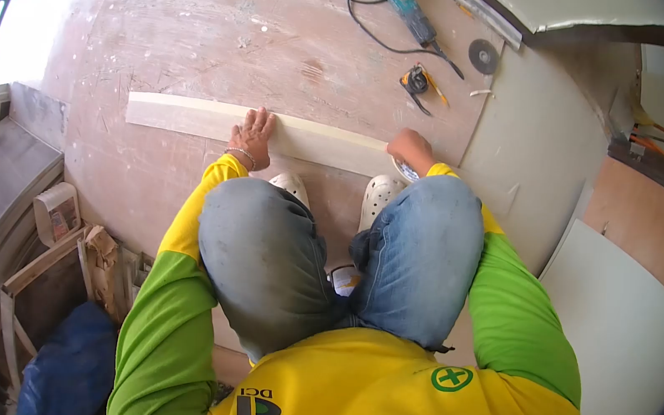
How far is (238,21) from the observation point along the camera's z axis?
1.547 ft

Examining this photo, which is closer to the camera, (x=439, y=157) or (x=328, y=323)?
(x=328, y=323)

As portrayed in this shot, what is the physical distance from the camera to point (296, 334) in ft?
1.018

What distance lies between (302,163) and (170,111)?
0.370m

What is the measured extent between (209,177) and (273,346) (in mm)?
271

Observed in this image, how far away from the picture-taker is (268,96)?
55.2 cm

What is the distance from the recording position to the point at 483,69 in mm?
554

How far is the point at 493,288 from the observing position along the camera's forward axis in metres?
0.254

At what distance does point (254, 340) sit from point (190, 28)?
2.281ft

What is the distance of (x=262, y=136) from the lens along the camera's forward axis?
50.5cm

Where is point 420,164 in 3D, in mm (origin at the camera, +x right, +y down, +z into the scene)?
(168, -80, 462)

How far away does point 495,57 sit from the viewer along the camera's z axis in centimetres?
53.8

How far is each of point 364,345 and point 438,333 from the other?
109 mm

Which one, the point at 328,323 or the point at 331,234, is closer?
the point at 328,323

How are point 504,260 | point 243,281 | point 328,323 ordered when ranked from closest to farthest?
point 243,281 < point 504,260 < point 328,323

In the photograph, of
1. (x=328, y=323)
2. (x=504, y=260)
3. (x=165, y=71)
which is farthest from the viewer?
(x=165, y=71)

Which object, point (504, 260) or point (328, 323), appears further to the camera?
point (328, 323)

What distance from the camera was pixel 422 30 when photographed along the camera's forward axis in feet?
1.526

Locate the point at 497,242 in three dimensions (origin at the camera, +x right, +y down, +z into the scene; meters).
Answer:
(0.219, 0.048, 0.290)

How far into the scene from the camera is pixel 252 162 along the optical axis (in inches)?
17.39

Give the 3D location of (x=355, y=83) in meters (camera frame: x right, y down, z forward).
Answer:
(0.055, -0.290, 0.556)

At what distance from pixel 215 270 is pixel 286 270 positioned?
0.075 meters

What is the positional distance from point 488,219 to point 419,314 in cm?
16.3
